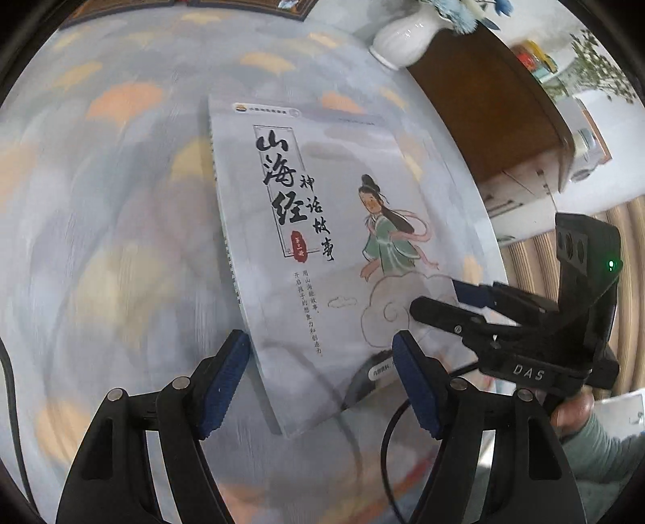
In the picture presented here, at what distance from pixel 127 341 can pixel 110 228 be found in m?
0.057

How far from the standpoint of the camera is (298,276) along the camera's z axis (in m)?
0.137

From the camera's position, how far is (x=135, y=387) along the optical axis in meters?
0.082

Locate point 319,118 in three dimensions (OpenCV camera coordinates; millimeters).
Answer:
(-1, -127, 182)

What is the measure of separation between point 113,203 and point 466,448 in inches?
6.81

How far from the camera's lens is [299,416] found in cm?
11.6

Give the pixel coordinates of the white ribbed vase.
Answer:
(403, 36)

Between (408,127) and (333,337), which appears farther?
(408,127)

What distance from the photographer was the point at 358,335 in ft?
0.475

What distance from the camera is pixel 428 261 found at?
19.7 cm

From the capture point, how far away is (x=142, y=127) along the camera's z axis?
0.349 ft

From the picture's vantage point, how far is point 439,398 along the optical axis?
0.063 m

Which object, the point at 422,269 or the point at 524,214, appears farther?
the point at 524,214

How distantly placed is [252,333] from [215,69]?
207 mm

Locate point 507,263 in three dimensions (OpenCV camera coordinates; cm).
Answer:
(127.7, -3.1, 133.7)

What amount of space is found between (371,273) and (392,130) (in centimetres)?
18.5

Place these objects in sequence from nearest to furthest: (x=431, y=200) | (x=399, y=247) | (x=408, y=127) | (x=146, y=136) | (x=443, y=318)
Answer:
(x=146, y=136), (x=443, y=318), (x=399, y=247), (x=431, y=200), (x=408, y=127)

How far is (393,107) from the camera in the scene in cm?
26.7
